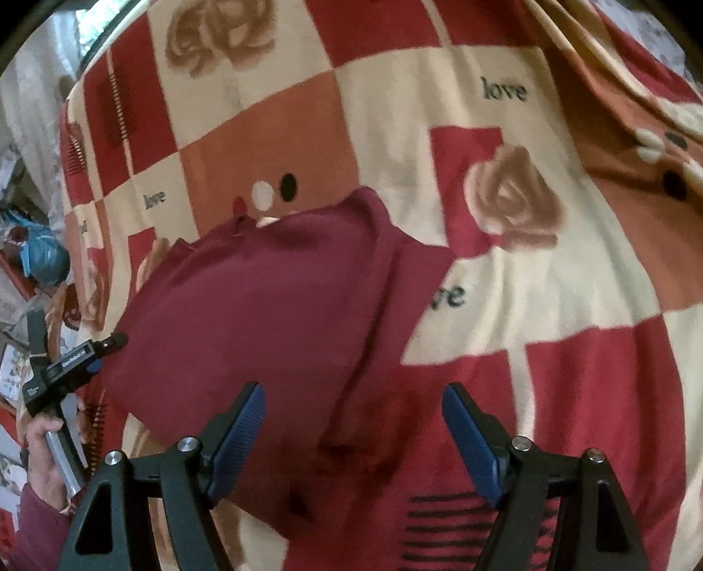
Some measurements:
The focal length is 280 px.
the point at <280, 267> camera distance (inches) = 10.1
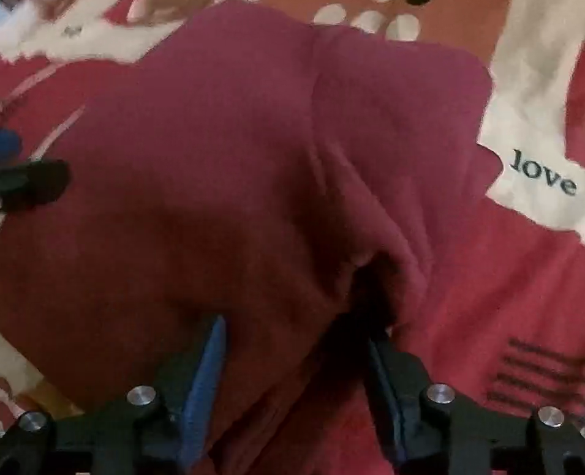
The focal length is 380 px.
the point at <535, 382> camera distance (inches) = 5.2
